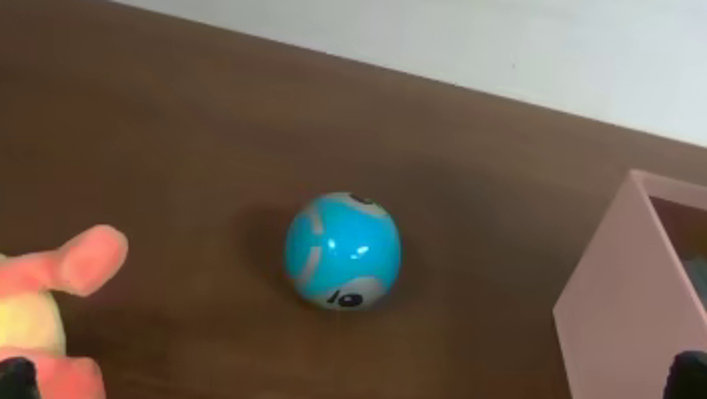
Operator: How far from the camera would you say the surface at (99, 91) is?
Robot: 0.468 m
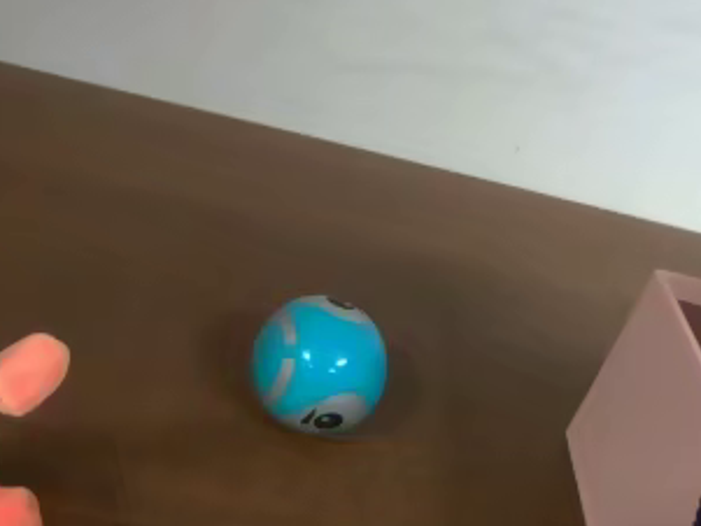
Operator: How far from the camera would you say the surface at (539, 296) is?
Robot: 0.493 m
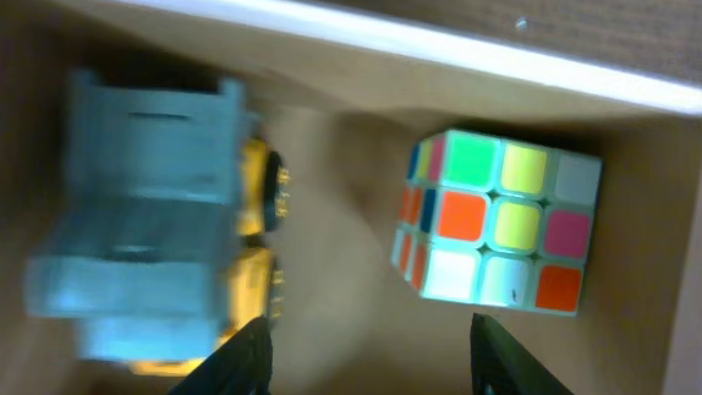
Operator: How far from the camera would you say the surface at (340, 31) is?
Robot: 0.087 m
